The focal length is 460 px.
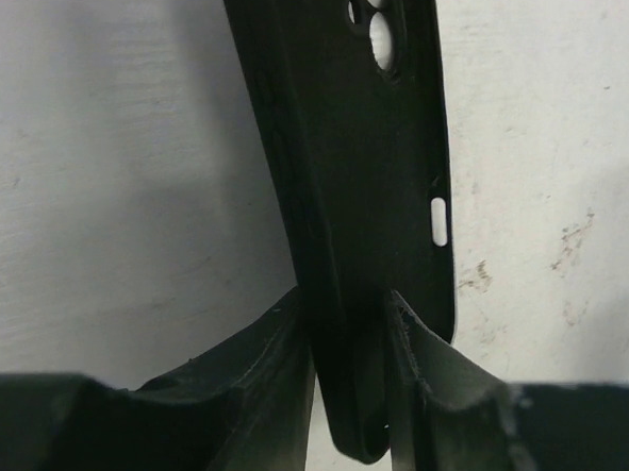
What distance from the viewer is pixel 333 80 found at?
0.411ft

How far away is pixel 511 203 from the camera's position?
19.2 cm

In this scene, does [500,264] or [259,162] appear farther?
[500,264]

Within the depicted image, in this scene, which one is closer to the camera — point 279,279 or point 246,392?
point 246,392

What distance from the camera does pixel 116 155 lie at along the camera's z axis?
0.118 m

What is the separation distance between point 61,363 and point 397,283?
3.94 inches

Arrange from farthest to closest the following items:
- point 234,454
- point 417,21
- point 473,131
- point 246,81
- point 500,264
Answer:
1. point 500,264
2. point 473,131
3. point 417,21
4. point 246,81
5. point 234,454

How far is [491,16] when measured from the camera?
16.0 centimetres

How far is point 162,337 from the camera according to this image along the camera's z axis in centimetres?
13.7

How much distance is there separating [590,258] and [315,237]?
7.38 inches

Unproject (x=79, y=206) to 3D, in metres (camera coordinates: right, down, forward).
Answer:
(-0.057, -0.007, 0.118)

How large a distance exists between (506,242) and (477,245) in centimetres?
1.9

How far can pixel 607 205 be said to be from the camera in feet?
0.754

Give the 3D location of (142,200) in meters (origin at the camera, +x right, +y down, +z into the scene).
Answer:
(-0.044, -0.009, 0.124)

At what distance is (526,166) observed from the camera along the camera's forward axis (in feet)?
0.624

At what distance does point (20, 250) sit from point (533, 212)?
0.623 ft

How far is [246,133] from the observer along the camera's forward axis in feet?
0.430

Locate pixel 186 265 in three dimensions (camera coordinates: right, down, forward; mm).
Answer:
(-36, 8, 134)

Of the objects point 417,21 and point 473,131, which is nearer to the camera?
point 417,21

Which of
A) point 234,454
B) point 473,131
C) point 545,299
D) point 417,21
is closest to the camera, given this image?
point 234,454

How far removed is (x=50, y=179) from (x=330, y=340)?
0.081m

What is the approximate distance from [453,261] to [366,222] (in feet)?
0.177

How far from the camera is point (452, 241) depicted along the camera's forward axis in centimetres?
17.3
